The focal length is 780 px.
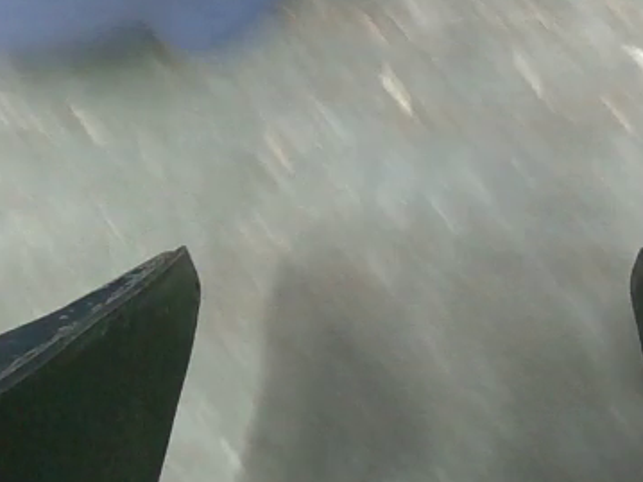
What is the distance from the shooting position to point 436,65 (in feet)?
0.608

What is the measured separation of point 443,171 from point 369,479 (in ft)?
0.223

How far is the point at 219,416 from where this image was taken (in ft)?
0.576

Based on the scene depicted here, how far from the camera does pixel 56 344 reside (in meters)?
0.102

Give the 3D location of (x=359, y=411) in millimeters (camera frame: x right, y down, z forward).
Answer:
(8, 35, 164)

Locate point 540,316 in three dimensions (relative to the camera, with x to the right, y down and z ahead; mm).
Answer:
(45, 15, 156)

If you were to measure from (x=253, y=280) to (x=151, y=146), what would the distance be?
0.169 ft

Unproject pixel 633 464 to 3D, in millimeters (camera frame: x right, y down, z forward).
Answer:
(58, 42, 141)

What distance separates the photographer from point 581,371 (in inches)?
5.89

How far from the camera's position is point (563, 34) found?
0.575 feet

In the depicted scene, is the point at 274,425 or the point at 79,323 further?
the point at 274,425

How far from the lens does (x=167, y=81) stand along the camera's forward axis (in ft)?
0.705

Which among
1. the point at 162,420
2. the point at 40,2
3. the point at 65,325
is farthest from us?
the point at 40,2

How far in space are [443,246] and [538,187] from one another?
25 mm

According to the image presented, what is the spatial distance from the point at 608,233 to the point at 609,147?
20mm

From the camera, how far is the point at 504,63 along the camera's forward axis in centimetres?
17.9

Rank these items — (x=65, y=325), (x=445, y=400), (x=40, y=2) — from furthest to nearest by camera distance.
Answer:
(x=40, y=2)
(x=445, y=400)
(x=65, y=325)

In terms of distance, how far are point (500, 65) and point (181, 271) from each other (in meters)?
0.089

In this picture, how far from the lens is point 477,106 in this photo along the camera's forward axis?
17.7 cm

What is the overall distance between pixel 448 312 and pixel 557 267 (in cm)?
2.5

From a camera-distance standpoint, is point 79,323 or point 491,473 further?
point 491,473

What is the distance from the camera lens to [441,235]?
0.558ft

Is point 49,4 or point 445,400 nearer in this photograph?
point 445,400
